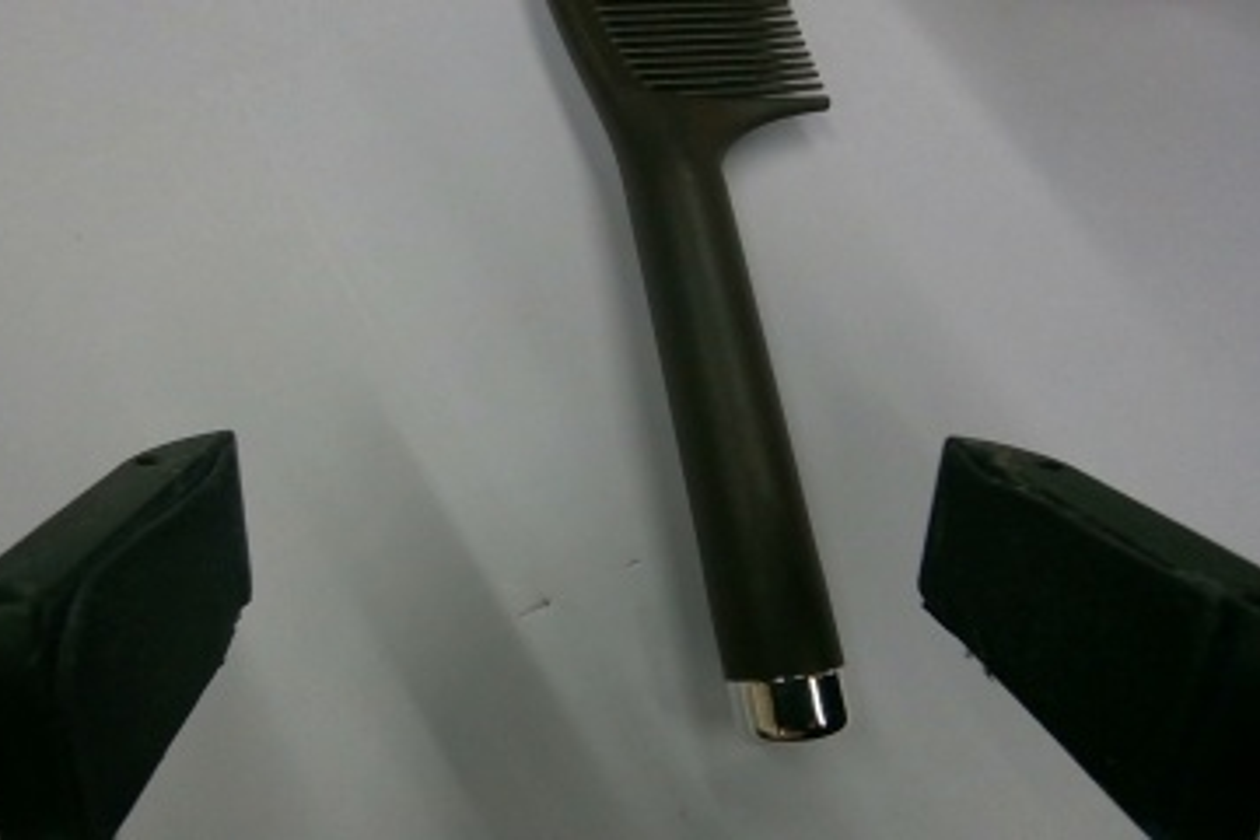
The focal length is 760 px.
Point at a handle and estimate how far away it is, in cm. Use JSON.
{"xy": [761, 561], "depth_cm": 12.7}
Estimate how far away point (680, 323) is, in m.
0.14
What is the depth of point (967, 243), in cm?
15.1
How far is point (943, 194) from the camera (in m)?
0.15
